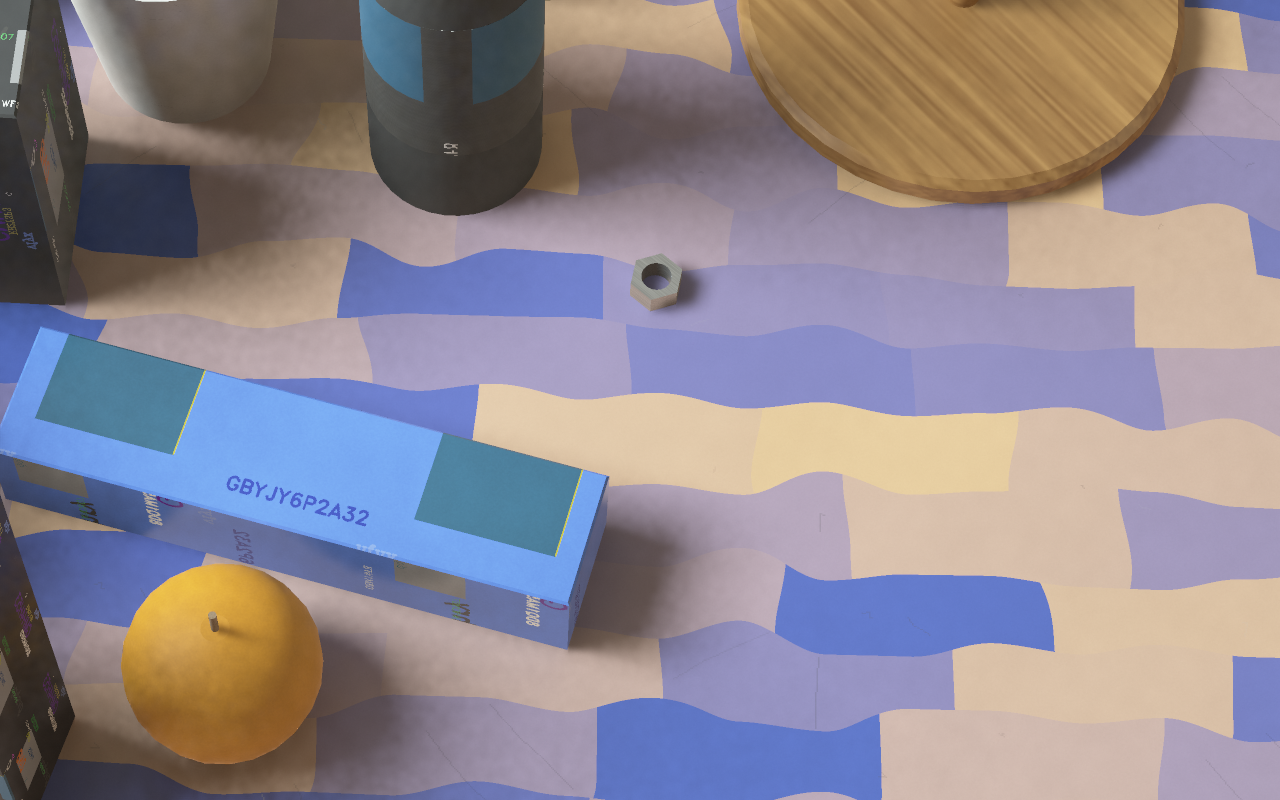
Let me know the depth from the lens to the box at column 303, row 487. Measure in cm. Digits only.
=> 99.8
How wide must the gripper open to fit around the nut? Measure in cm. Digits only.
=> 1.6
